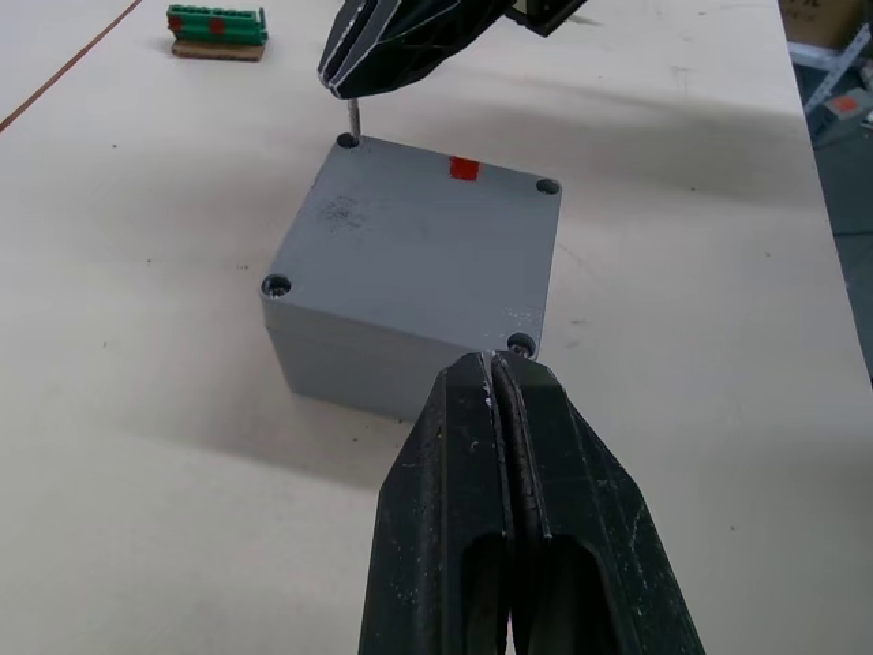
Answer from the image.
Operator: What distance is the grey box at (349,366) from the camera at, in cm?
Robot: approx. 15.3 cm
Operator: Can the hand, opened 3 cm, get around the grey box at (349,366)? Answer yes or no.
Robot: no
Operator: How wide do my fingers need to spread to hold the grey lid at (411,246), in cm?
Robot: approx. 7.2 cm
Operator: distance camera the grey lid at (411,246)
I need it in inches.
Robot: approx. 5.8 in
